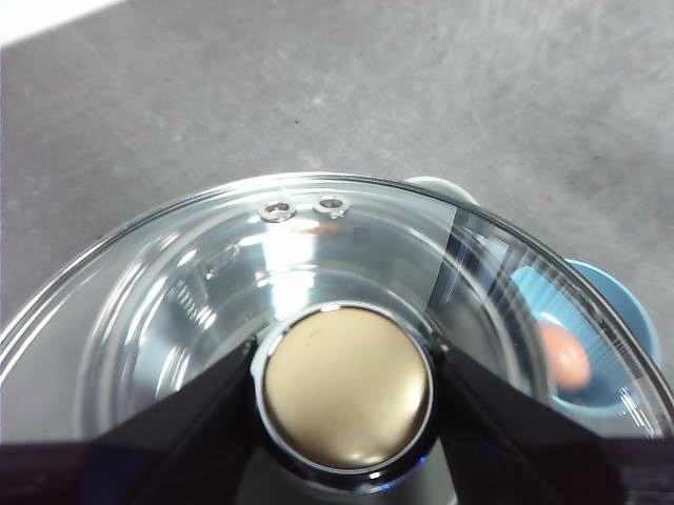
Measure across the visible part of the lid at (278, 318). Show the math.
Actual size ≈ 20.1 cm
Edge pixels: (33, 300), (637, 346)
Apparent size = sqrt((637 - 33)^2 + (346 - 300)^2) = 606 px
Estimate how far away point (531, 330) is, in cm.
17.3
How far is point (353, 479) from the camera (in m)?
0.092
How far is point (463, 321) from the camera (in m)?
0.185
